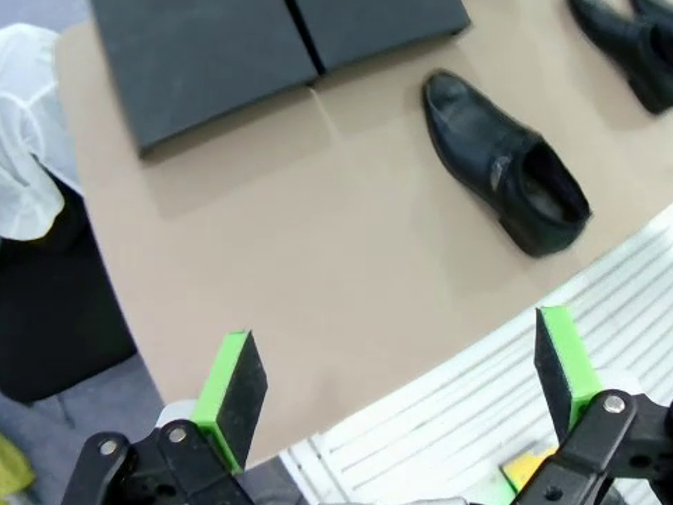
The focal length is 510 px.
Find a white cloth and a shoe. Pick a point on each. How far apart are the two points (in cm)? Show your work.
White cloth: pixel (4, 130), depth ≈ 73.7 cm
Shoe: pixel (489, 151), depth ≈ 56.7 cm
Gap across the image ≈ 83.0 cm
Depth gap = 73.7 - 56.7 = 17.0 cm
Distance = √(gap across the image² + depth gap²) = √(83.0² + 17.0²) = 84.7 cm
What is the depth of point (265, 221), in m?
0.55
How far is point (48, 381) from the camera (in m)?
0.82
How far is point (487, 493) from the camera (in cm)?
61.0
